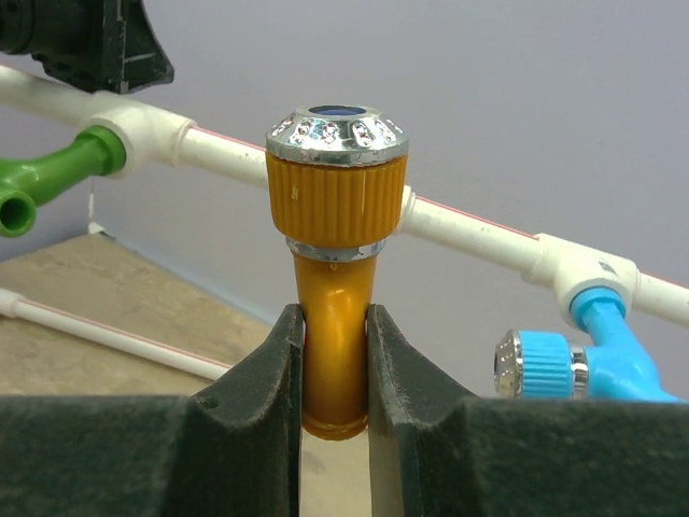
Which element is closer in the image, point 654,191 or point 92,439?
point 92,439

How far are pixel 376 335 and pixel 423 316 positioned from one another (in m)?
0.583

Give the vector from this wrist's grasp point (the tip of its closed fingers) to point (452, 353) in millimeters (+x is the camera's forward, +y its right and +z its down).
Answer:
(534, 161, 122)

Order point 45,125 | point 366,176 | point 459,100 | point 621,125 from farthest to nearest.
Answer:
point 45,125 > point 459,100 > point 621,125 > point 366,176

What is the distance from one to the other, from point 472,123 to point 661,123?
0.625ft

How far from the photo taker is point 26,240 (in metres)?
0.788

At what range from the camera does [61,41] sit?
0.279 m

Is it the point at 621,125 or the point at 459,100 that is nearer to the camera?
the point at 621,125

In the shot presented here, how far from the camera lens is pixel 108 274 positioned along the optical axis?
77.6 cm

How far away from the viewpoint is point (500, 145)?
0.545 metres

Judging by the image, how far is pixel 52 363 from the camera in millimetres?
586

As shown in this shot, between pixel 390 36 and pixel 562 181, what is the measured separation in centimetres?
26.4

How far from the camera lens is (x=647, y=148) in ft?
1.596

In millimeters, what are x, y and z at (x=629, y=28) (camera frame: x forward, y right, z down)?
(461, 281, -227)

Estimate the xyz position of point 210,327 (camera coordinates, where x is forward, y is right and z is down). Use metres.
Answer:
(0.730, -0.210, 0.109)

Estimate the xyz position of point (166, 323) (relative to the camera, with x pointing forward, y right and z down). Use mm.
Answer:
(708, -272, 99)

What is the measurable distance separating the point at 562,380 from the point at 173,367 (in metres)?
0.550

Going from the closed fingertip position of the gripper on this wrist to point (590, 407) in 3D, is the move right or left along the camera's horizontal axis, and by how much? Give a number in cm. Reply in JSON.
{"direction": "right", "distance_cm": 2.1}

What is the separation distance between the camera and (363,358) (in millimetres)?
98

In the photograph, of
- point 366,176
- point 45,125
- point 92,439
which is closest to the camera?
point 92,439

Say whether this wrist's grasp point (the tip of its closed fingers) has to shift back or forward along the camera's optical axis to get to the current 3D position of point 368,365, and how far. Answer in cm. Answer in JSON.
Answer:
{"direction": "back", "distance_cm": 5.5}

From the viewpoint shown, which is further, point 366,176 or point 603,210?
point 603,210

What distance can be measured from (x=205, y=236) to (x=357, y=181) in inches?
28.71

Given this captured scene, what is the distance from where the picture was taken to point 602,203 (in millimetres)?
520

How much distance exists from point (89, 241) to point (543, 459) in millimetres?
939

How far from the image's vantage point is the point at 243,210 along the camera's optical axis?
0.751 meters

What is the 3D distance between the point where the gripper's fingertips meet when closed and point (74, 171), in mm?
177
